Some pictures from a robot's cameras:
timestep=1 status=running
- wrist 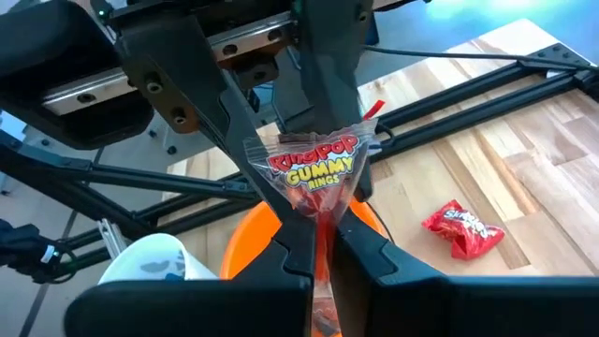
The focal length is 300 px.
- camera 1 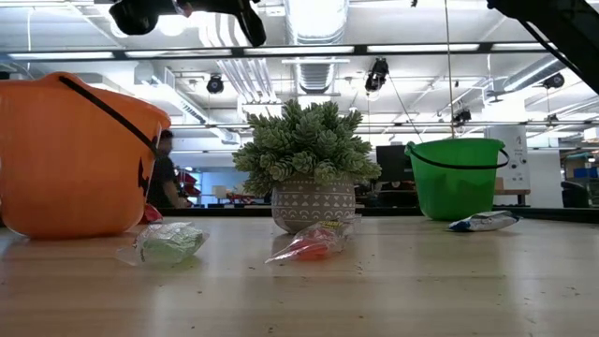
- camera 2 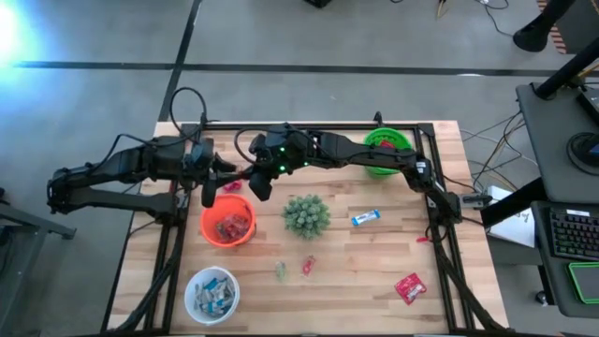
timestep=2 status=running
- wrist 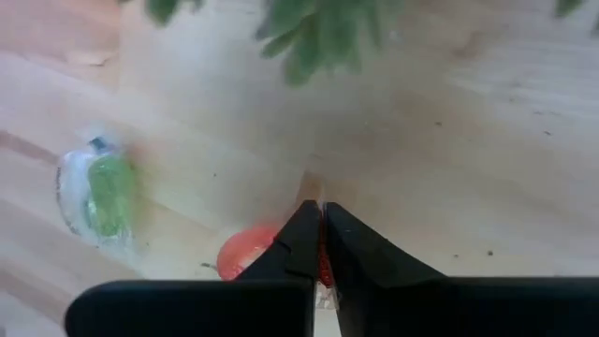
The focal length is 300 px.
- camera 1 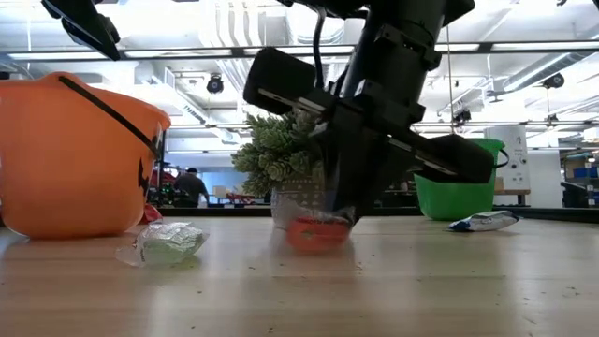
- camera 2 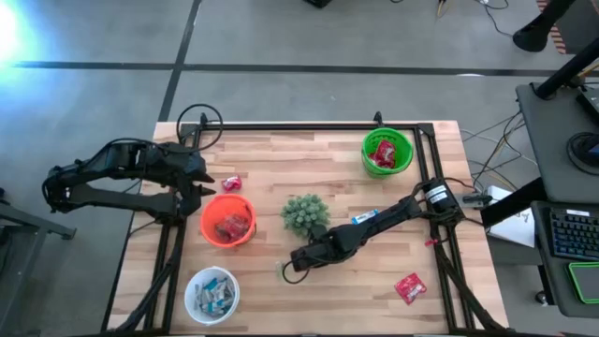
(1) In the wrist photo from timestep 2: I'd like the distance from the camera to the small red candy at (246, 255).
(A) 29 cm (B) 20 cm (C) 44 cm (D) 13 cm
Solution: (D)
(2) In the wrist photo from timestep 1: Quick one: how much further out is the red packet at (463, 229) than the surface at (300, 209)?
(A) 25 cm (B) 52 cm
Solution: (A)
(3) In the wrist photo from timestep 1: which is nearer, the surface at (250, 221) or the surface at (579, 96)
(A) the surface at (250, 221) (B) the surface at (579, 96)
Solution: (A)
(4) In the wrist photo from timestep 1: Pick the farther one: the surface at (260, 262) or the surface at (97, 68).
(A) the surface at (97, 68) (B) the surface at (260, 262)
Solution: (A)
